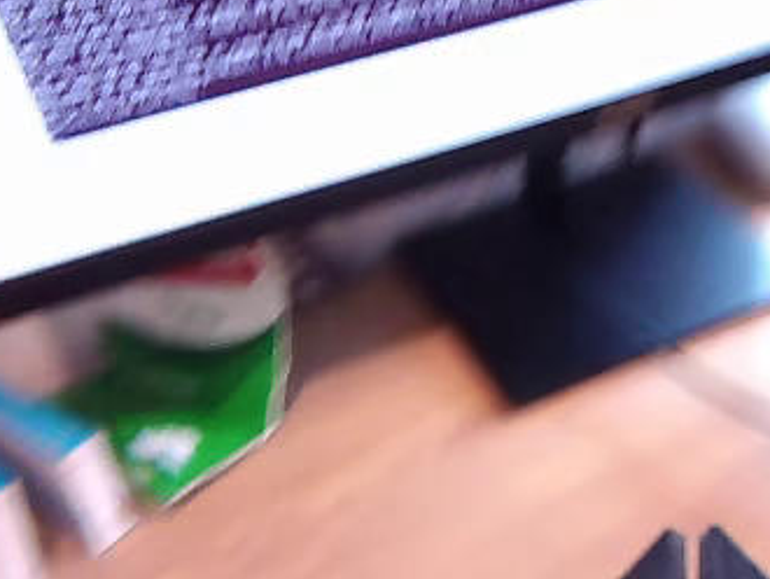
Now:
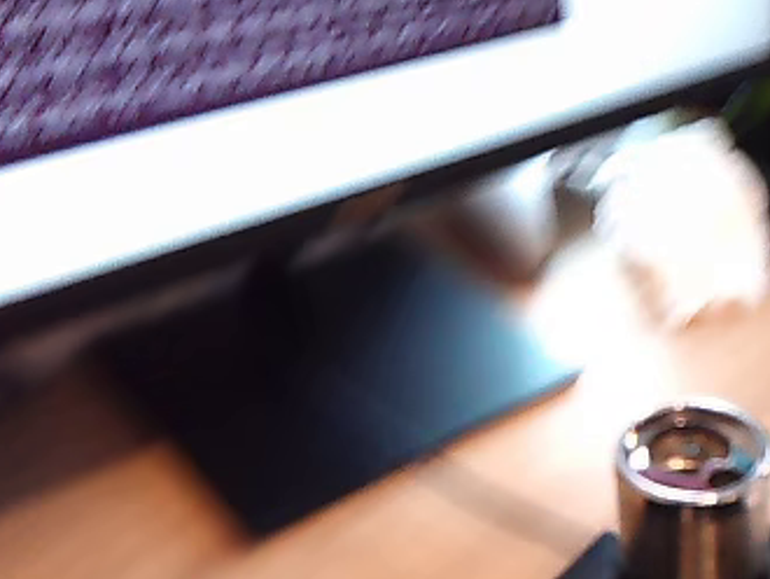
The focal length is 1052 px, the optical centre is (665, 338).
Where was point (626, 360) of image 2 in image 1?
out of view
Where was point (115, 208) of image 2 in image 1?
[420, 104]
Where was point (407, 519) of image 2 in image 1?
[647, 398]
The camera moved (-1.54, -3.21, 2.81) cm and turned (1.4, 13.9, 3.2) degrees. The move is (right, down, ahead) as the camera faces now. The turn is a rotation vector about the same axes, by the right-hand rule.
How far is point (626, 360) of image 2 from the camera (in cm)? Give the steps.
Same point in image 1: out of view, so can't triangulate
Estimated depth ≈ 52.4 cm
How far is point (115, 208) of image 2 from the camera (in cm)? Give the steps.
Same point in image 1: (420, 104)
Lens distortion: small
Corrected for the turn = (420, 104) rotated by (-1.4, -13.9, -3.2) degrees = (117, 133)
Shift in y = 133 - 208 = -75 px
Pixels from centre = 133 - 338 = -205 px
Depth = (focal length · move down - pixels from centre · move ahead) / shift = (1052 · (-3.21) - (-205) · 2.81) / (-75) = (-3376.92 - (-576.05)) / (-75) = -2800.87 / (-75) = 37.3 cm
